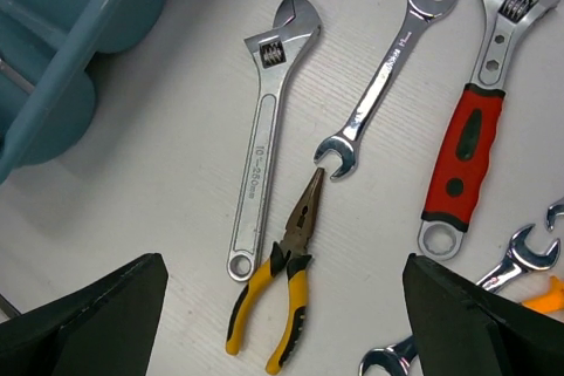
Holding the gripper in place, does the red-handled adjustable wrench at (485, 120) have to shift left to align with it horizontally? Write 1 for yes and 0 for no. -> 1
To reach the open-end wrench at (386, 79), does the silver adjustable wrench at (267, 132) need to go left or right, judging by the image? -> right
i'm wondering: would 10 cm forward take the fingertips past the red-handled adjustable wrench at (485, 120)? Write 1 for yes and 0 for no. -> 0
